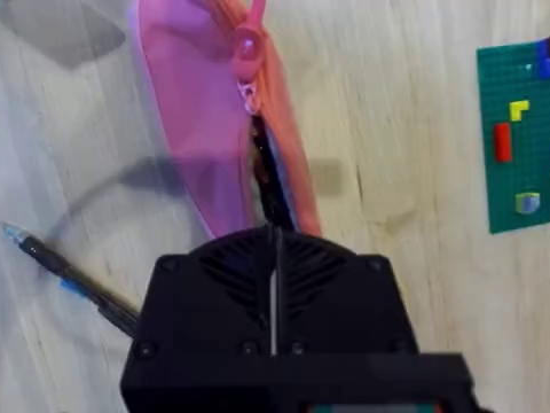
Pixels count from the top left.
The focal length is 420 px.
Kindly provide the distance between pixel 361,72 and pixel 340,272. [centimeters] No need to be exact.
23 cm.
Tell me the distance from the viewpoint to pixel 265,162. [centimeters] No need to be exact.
26 cm.
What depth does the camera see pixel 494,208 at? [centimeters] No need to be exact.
38 cm.
